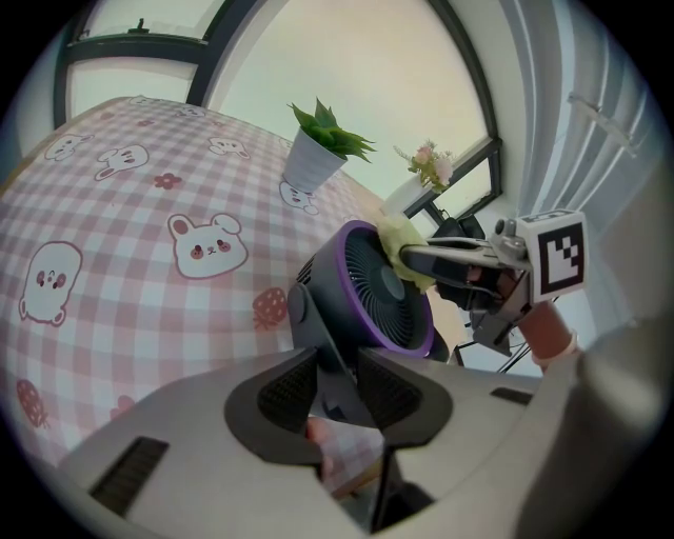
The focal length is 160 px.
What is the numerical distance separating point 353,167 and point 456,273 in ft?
2.19

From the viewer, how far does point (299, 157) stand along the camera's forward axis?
235mm

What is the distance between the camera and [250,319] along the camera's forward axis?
0.13 metres

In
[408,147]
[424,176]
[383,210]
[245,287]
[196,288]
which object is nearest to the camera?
[196,288]

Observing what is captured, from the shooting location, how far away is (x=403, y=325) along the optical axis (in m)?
0.15

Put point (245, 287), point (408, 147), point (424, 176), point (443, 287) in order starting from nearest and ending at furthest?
point (245, 287), point (443, 287), point (424, 176), point (408, 147)

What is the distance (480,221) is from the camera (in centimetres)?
159.1

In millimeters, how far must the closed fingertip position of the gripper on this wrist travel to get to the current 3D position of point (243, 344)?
87

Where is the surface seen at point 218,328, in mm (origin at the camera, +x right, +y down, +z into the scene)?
(-97, 49, 109)

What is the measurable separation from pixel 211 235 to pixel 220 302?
0.07 metres

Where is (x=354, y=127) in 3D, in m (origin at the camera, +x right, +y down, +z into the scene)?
(0.086, -0.675, 0.609)

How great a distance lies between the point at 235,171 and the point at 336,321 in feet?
0.90

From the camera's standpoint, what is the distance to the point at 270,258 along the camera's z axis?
0.576ft

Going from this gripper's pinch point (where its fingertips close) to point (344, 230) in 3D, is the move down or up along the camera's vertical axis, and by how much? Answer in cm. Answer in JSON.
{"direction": "up", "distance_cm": 8.7}

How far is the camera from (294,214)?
24.5 cm

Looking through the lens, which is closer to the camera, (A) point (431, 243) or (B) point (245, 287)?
(B) point (245, 287)

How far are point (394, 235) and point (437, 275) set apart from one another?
6.3 cm

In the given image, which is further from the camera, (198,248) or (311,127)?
(311,127)

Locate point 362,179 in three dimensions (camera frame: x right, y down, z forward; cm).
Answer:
(12.3, -41.9, 67.9)

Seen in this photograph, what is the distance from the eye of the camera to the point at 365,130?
2.036 ft

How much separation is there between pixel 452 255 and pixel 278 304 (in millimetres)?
179

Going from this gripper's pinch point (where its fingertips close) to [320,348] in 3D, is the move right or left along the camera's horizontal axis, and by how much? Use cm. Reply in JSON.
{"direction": "left", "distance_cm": 1.9}

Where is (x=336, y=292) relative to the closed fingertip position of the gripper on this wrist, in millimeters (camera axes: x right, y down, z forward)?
(-8, -37, 4)

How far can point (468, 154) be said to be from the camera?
2.960 ft

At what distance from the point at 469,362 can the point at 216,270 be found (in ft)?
10.51

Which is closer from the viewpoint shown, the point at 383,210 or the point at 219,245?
the point at 219,245

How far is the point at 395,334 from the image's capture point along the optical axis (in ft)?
0.46
